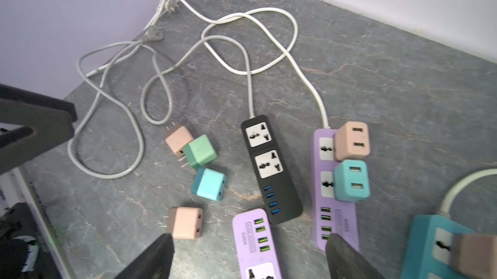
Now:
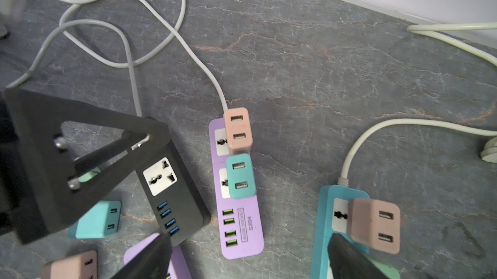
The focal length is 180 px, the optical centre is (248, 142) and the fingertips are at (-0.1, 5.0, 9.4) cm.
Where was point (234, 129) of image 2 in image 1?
[354, 138]
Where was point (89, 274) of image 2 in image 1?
[198, 226]
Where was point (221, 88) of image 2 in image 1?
[323, 104]
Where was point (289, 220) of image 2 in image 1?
[378, 237]
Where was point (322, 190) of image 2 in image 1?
[419, 218]
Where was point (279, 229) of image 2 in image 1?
[367, 242]
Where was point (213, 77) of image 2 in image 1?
[317, 94]
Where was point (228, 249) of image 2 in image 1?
[322, 242]
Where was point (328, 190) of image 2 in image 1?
[430, 218]
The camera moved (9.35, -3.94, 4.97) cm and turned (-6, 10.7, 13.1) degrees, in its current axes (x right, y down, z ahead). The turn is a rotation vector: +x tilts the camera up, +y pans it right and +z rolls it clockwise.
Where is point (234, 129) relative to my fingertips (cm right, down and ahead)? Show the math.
In image 1: (354, 138)
Lens distortion: small
Without the rotation = (354, 138) rotated by (6, -10.7, -13.1) degrees = (309, 102)
Shift in x = 309 - 234 = 75 px
Pixels from centre = 309 - 248 = 61 px
Depth = (focal length × move right - pixels from centre × move ahead) / shift = (180 × 9.35 - 61 × 4.97) / 75 = (1683 - 303.17) / 75 = 1379.83 / 75 = 18.4 cm
Right of the camera = (x - centre x) × depth / focal length = (234 - 248) × 18.4 / 180 = -1.4 cm
Down from the camera = (y - centre y) × depth / focal length = (129 - 142) × 18.4 / 180 = -1.3 cm
From the fingertips = (right, down, depth) - fingertips = (-1.4, -1.3, 18.4) - (-0.1, 5.0, 9.4) = (-1.3, -6.3, 9.0) cm
Is that point where the fingertips would close? no
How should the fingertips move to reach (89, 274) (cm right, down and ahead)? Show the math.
In image 1: (198, 226)
Lens distortion: small
Without the rotation = (198, 226) rotated by (6, -10.7, -13.1) degrees = (182, 221)
Shift in x = 182 - 89 = 93 px
Pixels from centre = 182 - 248 = -66 px
Depth = (focal length × move right - pixels from centre × move ahead) / shift = (180 × 9.35 - (-66) × 4.97) / 93 = (1683 - (-328.02)) / 93 = 2011.02 / 93 = 21.6 cm
Right of the camera ≈ -19.2 cm
Down from the camera ≈ 14.9 cm
From the fingertips = (right, down, depth) - fingertips = (-19.2, 14.9, 21.6) - (-0.1, 5.0, 9.4) = (-19.1, 9.9, 12.2) cm
Is that point where the fingertips would close? no
